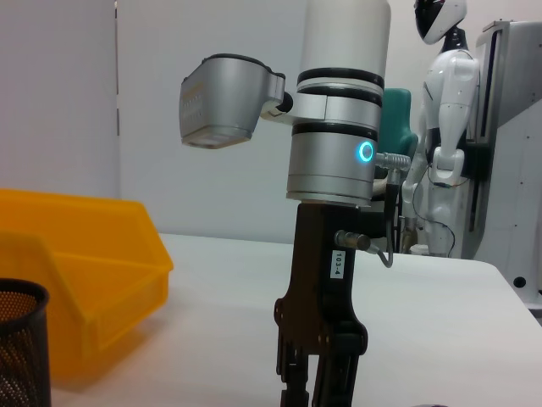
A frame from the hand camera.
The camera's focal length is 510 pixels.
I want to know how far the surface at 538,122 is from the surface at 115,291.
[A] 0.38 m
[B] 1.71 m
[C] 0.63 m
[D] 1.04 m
B
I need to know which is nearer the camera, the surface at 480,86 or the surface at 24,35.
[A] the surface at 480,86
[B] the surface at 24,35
B
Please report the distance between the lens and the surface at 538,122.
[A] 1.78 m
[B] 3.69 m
A
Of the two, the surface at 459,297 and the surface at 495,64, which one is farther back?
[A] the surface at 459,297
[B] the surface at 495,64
B
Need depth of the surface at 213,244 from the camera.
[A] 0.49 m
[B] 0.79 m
B
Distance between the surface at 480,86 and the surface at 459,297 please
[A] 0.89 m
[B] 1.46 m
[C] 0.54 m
B
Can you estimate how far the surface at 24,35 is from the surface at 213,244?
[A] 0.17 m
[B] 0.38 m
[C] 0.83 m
B
